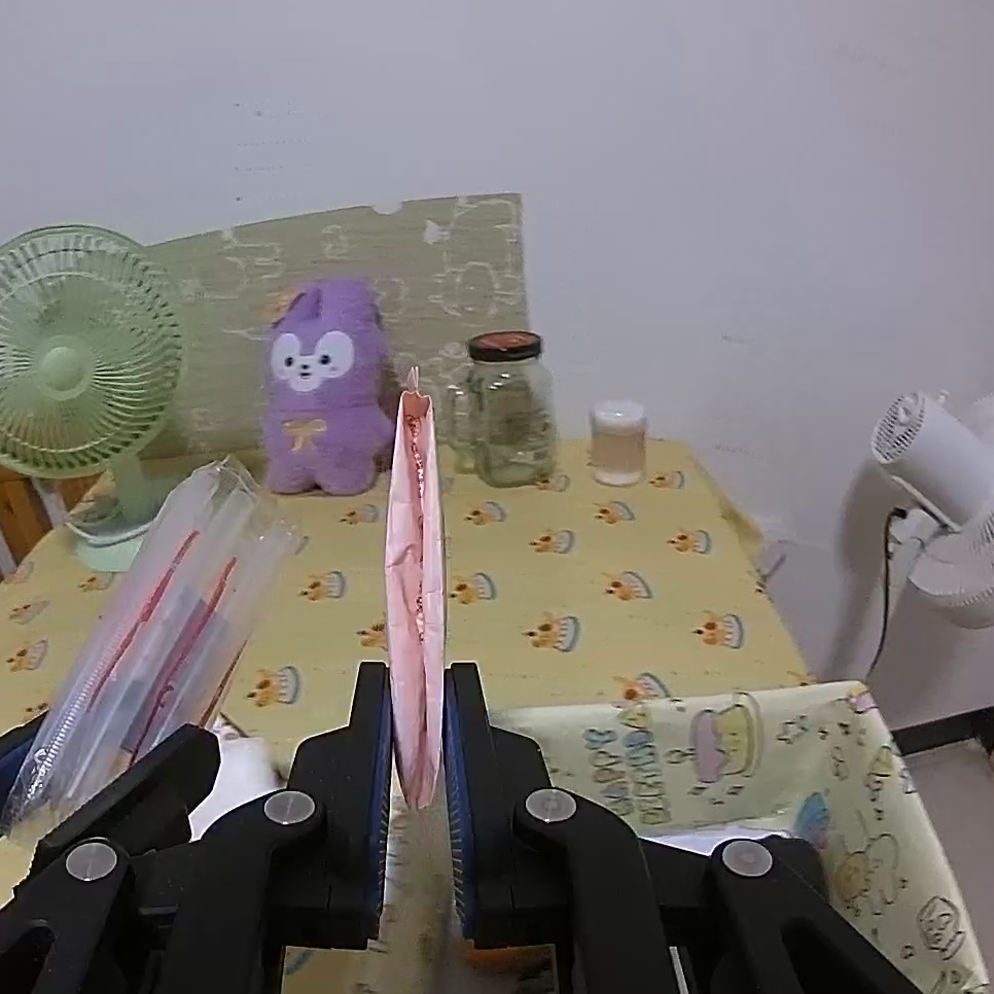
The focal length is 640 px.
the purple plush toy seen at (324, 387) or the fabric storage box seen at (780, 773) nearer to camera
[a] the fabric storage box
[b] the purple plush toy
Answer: [a]
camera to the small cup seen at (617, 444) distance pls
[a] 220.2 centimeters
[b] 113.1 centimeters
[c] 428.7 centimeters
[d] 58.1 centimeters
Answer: [d]
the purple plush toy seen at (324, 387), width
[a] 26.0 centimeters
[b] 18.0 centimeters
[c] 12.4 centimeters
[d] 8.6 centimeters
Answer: [c]
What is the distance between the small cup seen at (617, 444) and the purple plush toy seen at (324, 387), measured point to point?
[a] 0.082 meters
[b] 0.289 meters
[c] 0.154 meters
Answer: [b]
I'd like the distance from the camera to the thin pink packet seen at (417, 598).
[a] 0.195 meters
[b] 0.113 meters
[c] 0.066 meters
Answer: [b]
